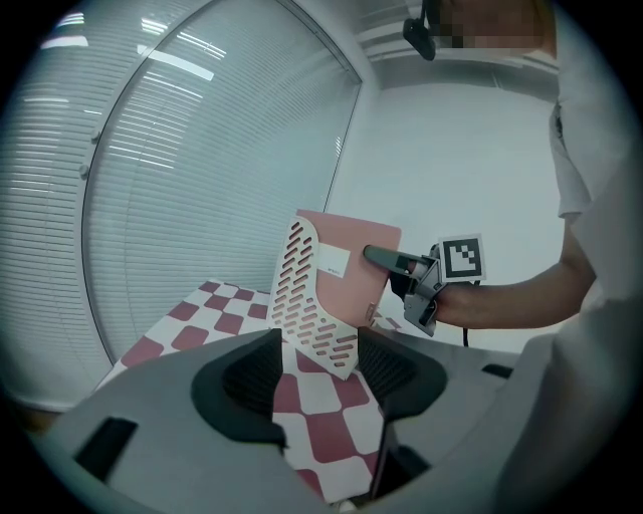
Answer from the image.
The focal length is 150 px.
> Are the camera and the surface at (228, 175) separated by more than 20 cm? Return a boolean.
True
> between the surface at (405, 155) and the surface at (415, 307) which is further from camera
surface at (405, 155)
> From the camera's viewpoint, is the surface at (279, 268) closer in than the surface at (298, 131)? Return a boolean.
True
> How far back from the lens is the surface at (263, 381)? (Unit: cm) Roughly is fine. Leave out the unit.
7
> How much distance separates the camera from the surface at (303, 124)? (Unit: cm) Roughly is fine. Leave out the unit.
64
